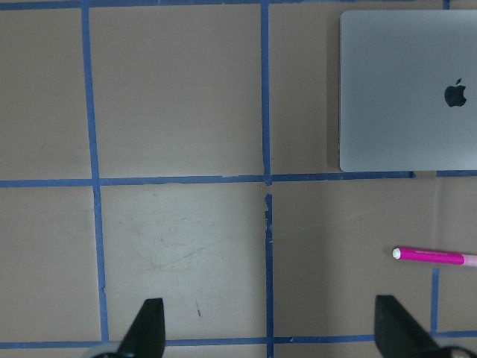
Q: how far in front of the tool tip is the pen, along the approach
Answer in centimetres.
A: ~32.1 cm
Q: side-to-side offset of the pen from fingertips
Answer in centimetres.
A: right 22.4 cm
